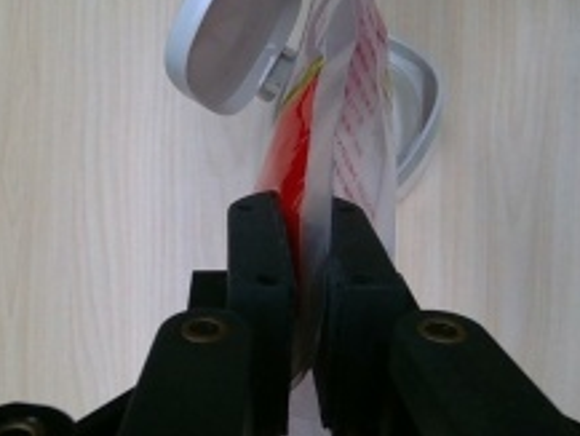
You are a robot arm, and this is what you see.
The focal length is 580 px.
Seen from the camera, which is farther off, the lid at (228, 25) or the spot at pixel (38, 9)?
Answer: spot at pixel (38, 9)
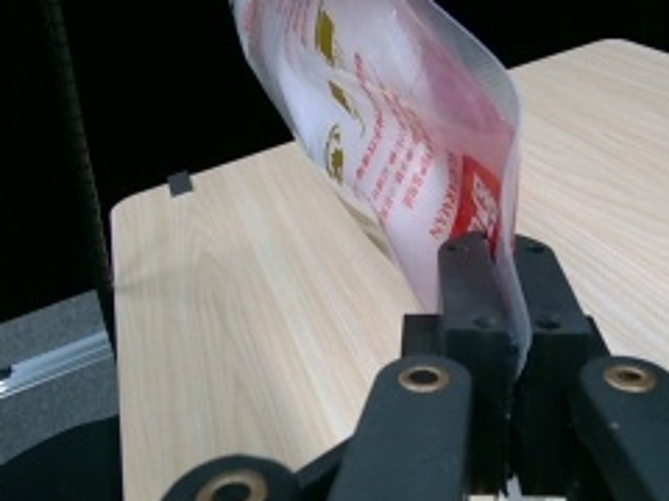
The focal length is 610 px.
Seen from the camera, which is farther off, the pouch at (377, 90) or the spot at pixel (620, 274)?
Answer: spot at pixel (620, 274)
